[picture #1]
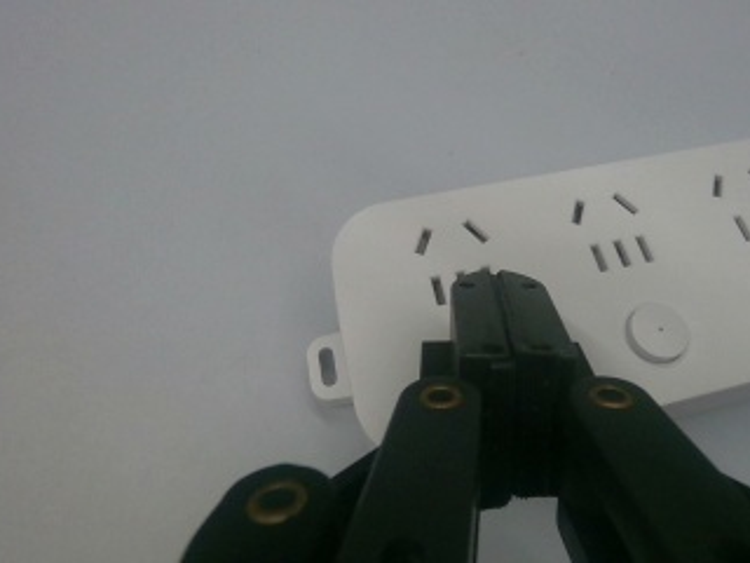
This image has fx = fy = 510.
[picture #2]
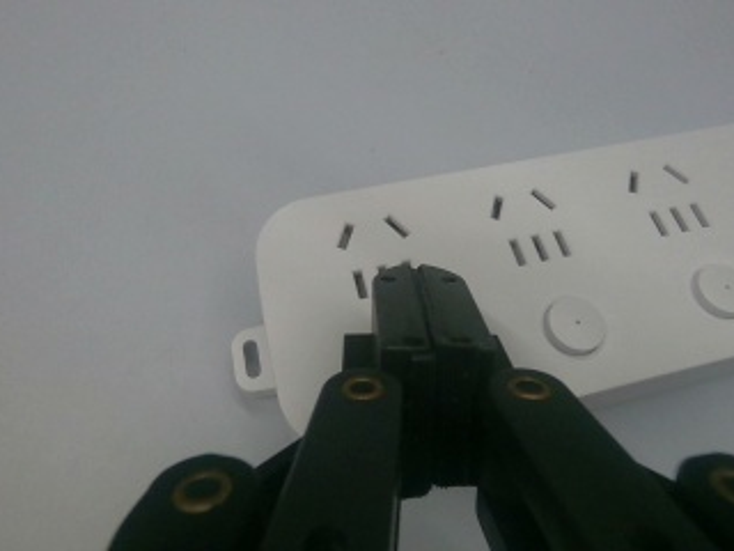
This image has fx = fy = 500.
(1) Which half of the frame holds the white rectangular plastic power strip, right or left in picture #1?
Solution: right
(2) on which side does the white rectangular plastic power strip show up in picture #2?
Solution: right
